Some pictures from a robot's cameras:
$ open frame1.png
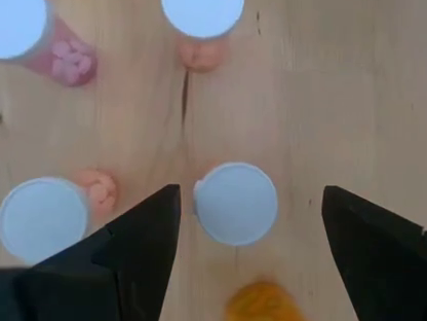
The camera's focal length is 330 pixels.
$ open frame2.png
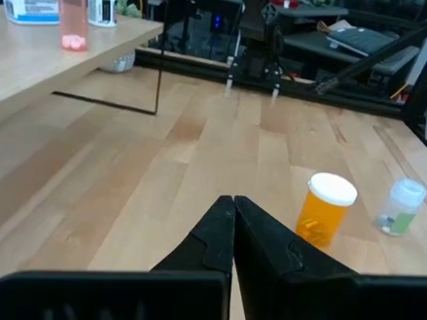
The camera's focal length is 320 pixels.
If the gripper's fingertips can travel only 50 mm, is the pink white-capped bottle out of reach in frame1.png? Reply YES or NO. YES.
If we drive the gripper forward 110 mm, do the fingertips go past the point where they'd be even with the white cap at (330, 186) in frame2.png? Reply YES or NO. NO.
